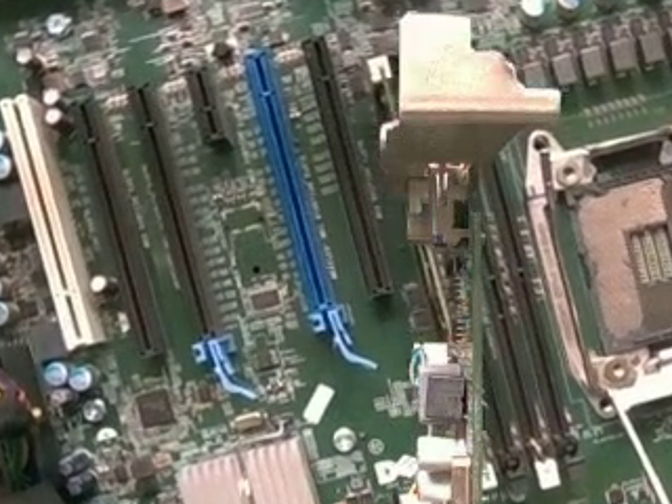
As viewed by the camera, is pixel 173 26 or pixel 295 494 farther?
pixel 173 26

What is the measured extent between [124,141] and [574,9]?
16.1cm

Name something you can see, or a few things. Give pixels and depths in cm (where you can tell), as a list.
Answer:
- gpu (439, 456)
- open CPU socket (643, 244): 28.4 cm
- motherboard (179, 435): 29.0 cm

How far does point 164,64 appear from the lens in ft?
0.980

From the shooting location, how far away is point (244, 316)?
29.1cm

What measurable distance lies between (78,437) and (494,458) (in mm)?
146

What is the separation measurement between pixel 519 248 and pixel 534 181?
0.079ft

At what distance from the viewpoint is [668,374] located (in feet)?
0.894

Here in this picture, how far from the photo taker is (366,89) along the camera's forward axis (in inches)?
11.57

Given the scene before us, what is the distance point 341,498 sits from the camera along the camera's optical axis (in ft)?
0.936

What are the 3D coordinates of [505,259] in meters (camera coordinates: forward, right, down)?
(0.286, 0.059, 0.003)

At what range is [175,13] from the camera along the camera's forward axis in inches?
11.78

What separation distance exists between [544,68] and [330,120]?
77 millimetres

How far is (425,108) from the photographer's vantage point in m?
0.124

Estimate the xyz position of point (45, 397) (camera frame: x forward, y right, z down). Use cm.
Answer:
(29.3, -10.2, 5.2)

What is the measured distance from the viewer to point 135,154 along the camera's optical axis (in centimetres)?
29.7
